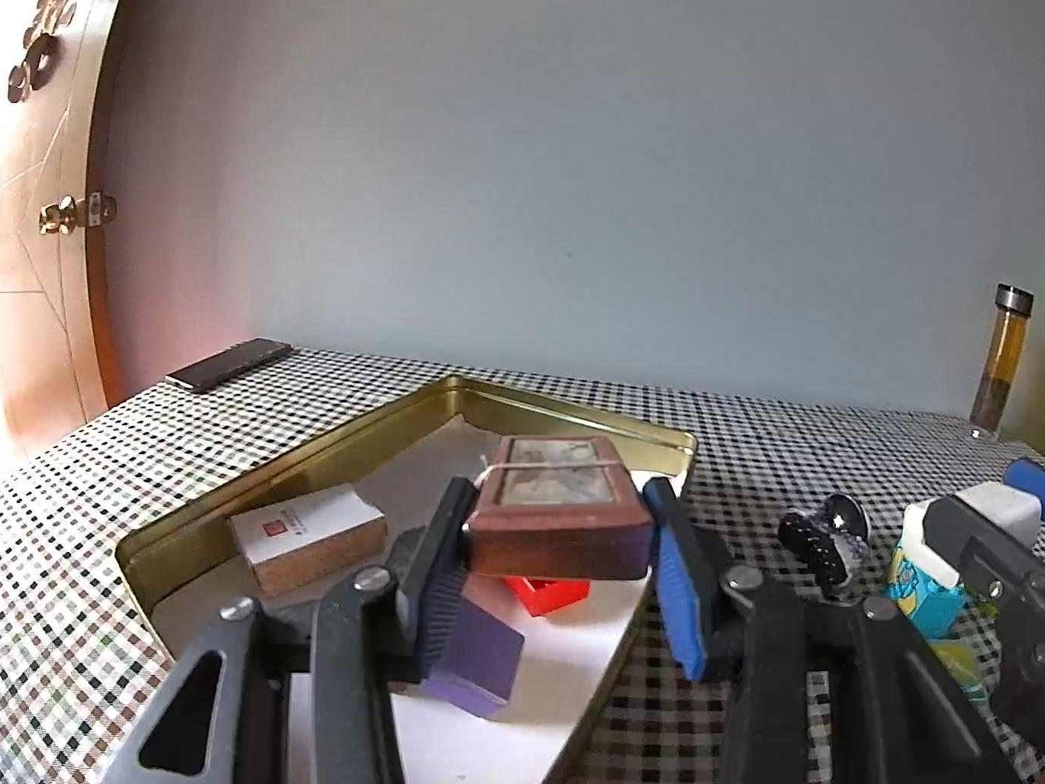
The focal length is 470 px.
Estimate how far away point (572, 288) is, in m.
0.508
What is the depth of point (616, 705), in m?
0.156
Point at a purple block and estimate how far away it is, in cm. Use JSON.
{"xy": [476, 671], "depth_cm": 13.6}
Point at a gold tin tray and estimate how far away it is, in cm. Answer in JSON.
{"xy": [395, 423], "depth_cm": 30.6}
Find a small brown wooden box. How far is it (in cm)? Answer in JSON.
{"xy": [595, 533], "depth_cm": 9.4}
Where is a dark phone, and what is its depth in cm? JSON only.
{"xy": [204, 375], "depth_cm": 39.6}
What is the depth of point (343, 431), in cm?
25.8
